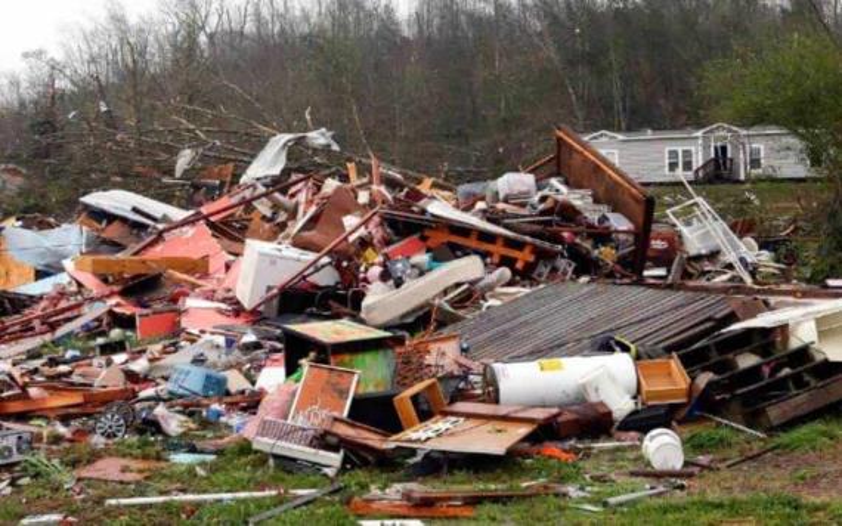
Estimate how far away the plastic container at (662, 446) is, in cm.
607.0
